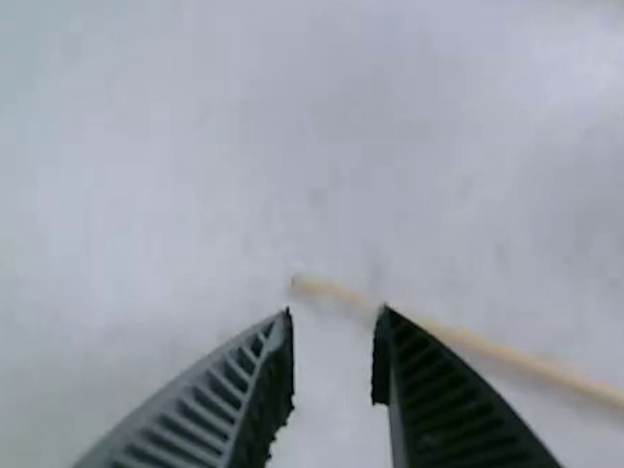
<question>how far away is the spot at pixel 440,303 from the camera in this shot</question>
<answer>approx. 0.213 metres</answer>
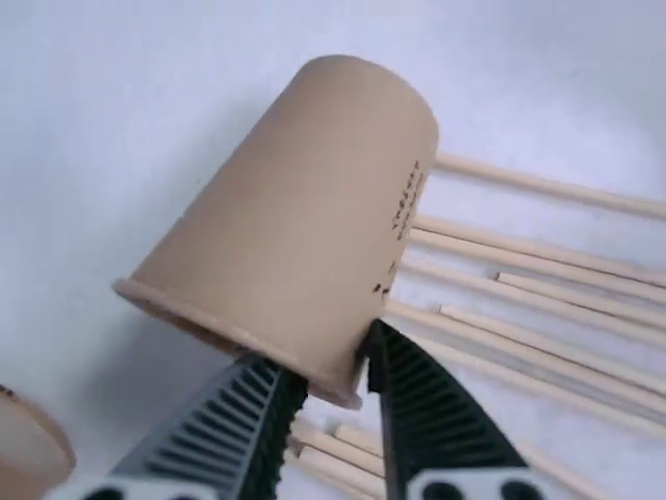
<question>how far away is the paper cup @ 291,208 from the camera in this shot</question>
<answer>approx. 0.121 metres</answer>
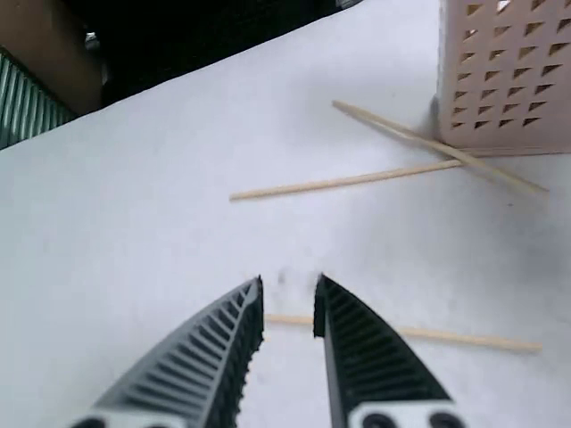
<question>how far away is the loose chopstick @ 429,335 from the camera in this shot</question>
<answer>approx. 0.261 metres</answer>
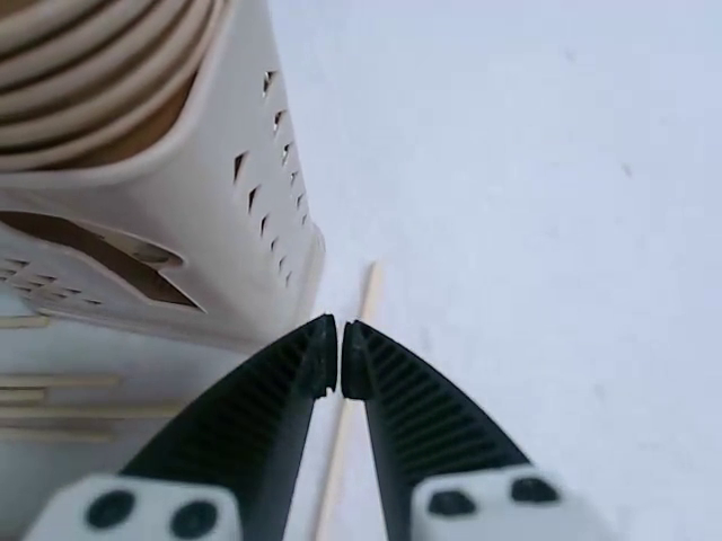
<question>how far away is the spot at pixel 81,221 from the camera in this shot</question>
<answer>approx. 0.118 metres</answer>
